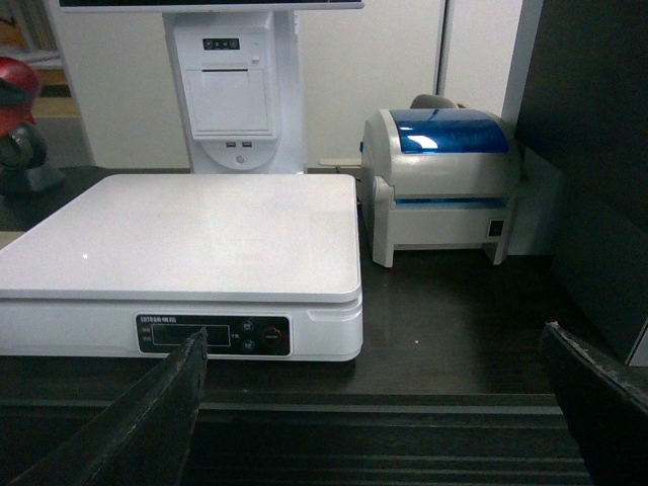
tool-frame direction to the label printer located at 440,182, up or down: down
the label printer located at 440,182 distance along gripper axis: 37.4 cm
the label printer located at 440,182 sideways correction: right 11.2 cm
